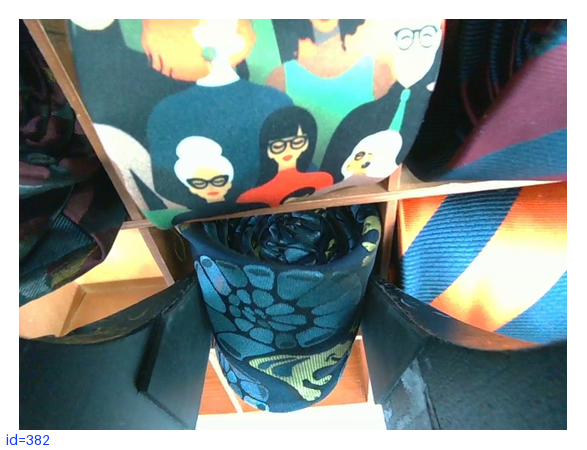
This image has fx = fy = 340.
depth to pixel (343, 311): 10.8 cm
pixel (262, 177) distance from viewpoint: 7.3 cm
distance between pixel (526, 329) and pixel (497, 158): 6.5 cm
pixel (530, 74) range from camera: 6.1 cm
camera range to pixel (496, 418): 5.3 cm
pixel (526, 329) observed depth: 11.1 cm
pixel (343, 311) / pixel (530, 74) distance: 7.8 cm
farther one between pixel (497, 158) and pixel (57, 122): pixel (57, 122)
